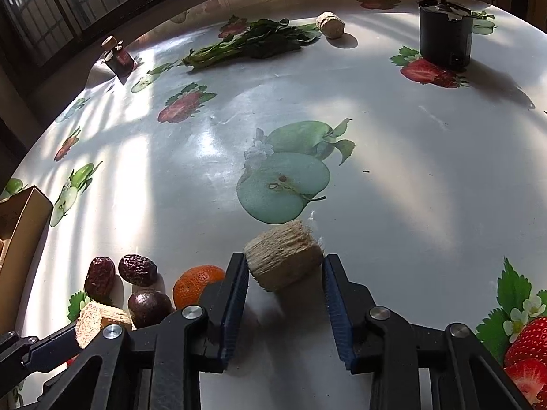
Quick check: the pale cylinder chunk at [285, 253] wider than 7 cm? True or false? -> false
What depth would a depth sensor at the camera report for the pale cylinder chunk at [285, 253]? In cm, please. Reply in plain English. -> About 11.1 cm from the camera.
